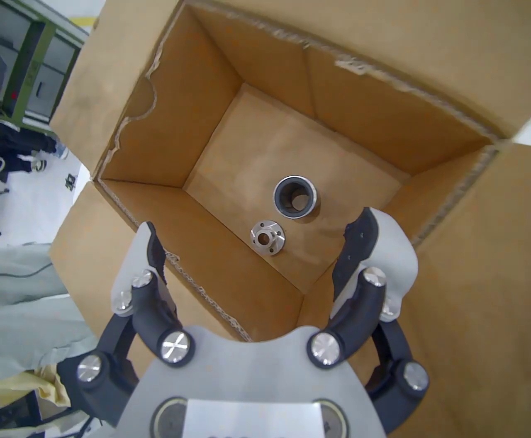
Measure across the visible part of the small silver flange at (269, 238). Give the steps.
Real size ≈ 5.4 cm
Opposite edges: (255, 225), (280, 249)
Size in pixels = √((280 - 255)² + (249 - 225)²) = 35 px
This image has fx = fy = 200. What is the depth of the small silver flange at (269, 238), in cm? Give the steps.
Distance from the camera = focal length × real size / size in pixels = 200 × 5.4 / 35 = 30.9 cm
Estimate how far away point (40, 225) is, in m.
1.684
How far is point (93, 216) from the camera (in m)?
0.232
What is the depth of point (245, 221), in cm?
33.1
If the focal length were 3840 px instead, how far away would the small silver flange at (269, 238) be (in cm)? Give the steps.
Distance from the camera = focal length × real size / size in pixels = 3840 × 5.4 / 35 = 592.5 cm
